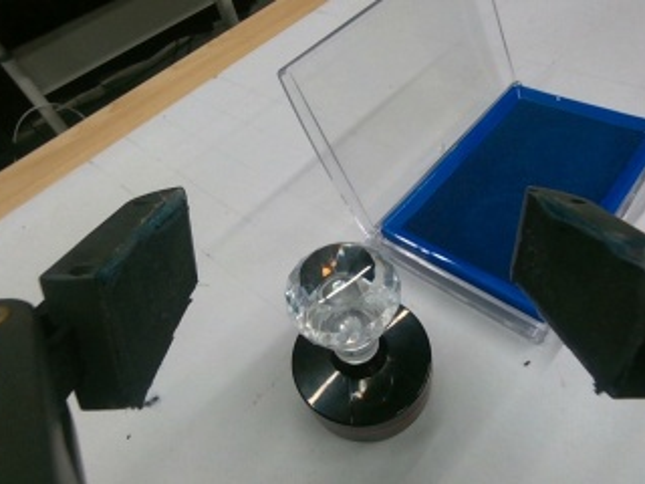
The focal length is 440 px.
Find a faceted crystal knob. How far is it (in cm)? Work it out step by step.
Position in the image: (343, 291)
Opposite edges: (292, 270), (390, 322)
Apparent size = √((390 − 292)² + (322 − 270)²) = 111 px
Real size ≈ 3.3 cm
Distance = focal length × real size / apparent size = 440 × 3.3 / 111 = 13.1 cm
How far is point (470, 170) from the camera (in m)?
0.223
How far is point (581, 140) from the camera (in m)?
0.223
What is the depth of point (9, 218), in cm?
29.2
